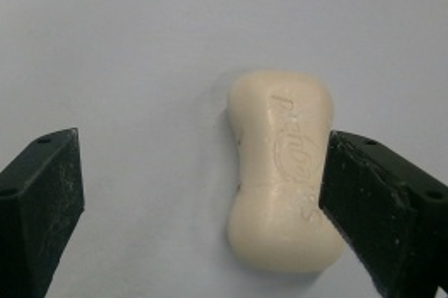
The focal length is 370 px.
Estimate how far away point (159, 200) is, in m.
0.179
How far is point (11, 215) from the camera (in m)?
0.072
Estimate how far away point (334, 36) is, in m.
0.214
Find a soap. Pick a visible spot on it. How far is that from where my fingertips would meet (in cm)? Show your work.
Where the fingertips would meet: pixel (195, 147), depth ≈ 10.8 cm
Soap: pixel (278, 171), depth ≈ 15.5 cm
Ahead = object depth − fingertip depth = 15.5 − 10.8 = 4.7 cm
Right of the fingertips ≈ 3.7 cm
Down from the fingertips ≈ 0.8 cm
Distance = √(ahead² + right² + down²) = √(4.7² + 3.7² + 0.8²) = 6.0 cm
